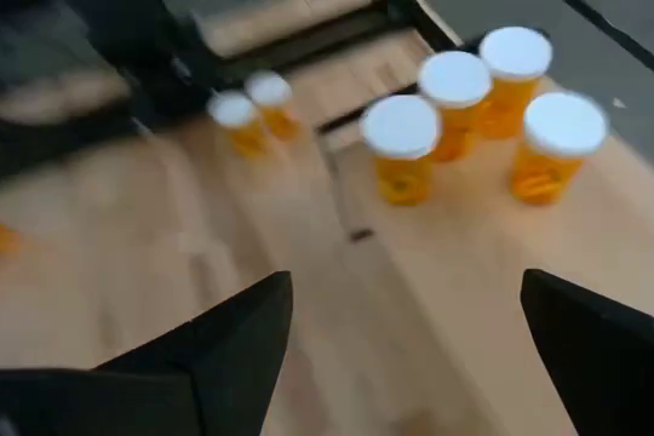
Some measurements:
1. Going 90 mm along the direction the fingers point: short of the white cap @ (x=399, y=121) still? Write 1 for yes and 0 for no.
1
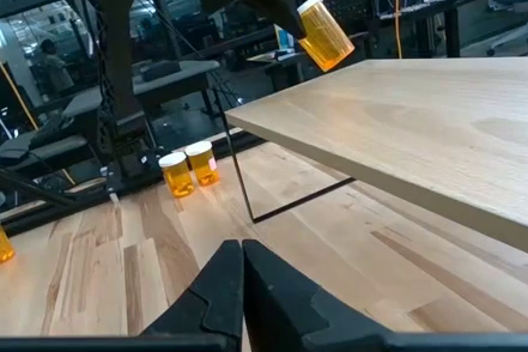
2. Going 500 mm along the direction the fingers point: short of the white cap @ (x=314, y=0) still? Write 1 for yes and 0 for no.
0
